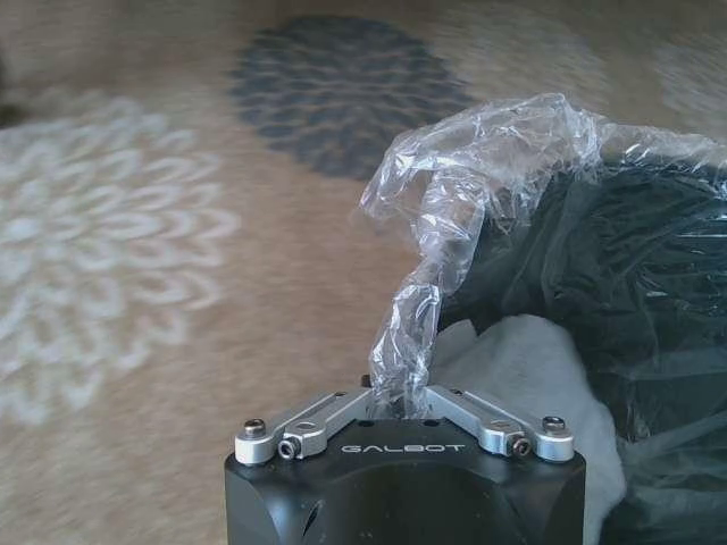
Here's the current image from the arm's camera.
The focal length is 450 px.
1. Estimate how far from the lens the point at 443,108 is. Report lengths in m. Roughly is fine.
Close to 0.70 metres.
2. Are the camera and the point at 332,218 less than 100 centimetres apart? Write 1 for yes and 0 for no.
1
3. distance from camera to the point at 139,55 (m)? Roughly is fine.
I'd estimate 0.64 metres.
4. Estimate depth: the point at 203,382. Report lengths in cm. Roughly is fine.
Roughly 44 centimetres from the viewpoint.
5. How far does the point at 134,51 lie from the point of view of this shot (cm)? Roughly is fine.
It's roughly 64 centimetres from the lens.
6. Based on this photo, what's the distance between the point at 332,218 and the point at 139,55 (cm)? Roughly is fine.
~38 centimetres
